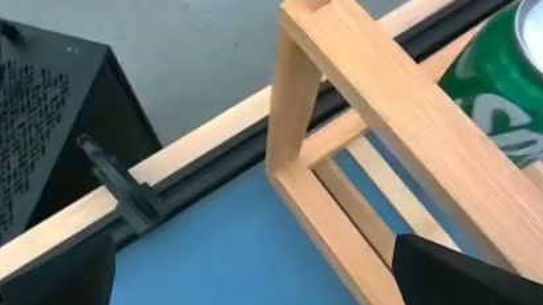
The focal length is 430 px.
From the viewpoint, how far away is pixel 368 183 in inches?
11.69

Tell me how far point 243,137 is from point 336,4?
0.552 ft

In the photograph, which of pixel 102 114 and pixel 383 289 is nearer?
pixel 383 289

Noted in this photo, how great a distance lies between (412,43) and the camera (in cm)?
32.1

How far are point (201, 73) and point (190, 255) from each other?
102.1 cm

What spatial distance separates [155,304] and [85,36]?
1213 mm

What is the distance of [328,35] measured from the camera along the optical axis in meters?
0.139

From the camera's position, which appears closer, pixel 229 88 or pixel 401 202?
pixel 401 202

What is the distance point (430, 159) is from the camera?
0.420 feet

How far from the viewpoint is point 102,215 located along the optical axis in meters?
0.284

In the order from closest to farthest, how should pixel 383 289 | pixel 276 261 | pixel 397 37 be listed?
pixel 383 289, pixel 276 261, pixel 397 37

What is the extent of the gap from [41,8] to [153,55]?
41.6 cm

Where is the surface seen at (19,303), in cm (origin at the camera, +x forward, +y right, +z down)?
(6.3, -4.0, 2.4)

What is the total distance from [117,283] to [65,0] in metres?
1.318

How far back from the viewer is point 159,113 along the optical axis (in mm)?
1193

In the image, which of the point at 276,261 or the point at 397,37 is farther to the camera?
the point at 397,37

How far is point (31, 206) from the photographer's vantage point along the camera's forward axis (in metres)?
0.523

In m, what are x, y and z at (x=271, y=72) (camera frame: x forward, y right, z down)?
(1.252, -0.005, -0.227)

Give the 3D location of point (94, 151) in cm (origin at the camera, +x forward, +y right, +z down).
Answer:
(25.2, -10.8, -0.1)

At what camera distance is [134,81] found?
1.225m

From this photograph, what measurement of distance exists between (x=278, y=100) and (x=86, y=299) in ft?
0.427

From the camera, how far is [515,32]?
17.0 centimetres

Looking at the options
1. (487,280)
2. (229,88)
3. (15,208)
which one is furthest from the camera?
(229,88)
